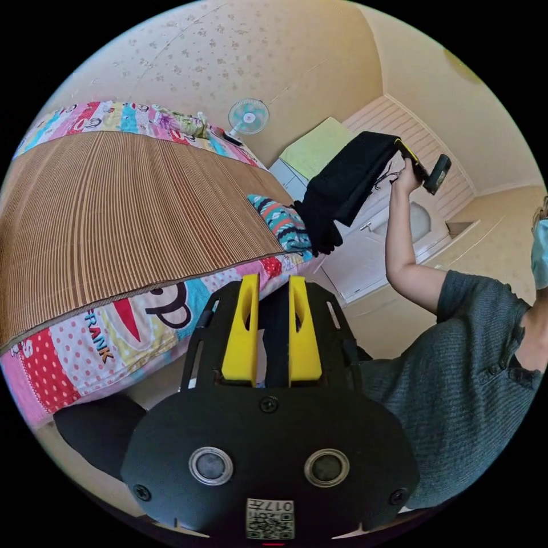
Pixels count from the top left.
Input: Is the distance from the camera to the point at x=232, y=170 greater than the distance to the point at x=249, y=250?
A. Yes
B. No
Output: A
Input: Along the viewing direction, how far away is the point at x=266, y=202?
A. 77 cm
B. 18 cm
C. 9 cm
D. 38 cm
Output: A
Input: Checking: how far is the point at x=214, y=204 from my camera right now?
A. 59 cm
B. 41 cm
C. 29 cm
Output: A
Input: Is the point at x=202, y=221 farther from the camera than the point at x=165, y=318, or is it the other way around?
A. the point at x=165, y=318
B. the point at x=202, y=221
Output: B
